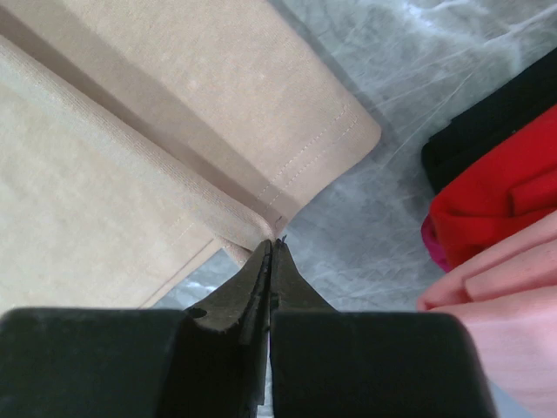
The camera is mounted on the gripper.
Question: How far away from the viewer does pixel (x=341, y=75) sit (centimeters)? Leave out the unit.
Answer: 14.6

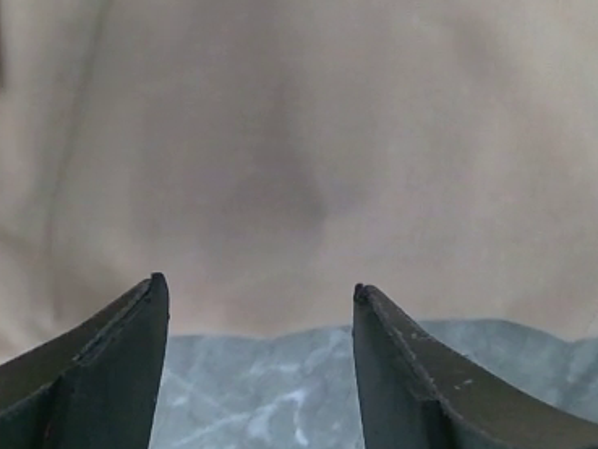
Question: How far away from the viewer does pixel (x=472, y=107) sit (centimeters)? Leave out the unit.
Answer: 17.1

